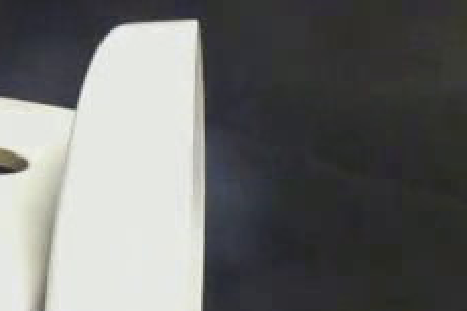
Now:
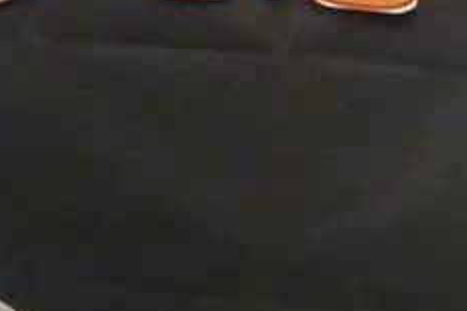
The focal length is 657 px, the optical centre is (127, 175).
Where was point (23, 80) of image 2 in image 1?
out of view
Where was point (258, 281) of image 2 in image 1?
[301, 134]
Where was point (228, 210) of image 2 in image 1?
[288, 55]
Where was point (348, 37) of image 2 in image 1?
out of view
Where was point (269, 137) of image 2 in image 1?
out of view
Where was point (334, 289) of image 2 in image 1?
[372, 156]
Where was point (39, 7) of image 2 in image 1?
out of view
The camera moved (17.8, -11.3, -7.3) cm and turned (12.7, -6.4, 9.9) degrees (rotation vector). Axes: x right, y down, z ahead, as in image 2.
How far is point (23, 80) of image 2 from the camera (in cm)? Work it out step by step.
Match in image 1: out of view, so can't triangulate
Estimated depth ≈ 113.0 cm
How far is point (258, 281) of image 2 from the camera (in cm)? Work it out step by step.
Match in image 1: (301, 134)
Lens distortion: too large to triangulate
Estimated depth ≈ 107.4 cm
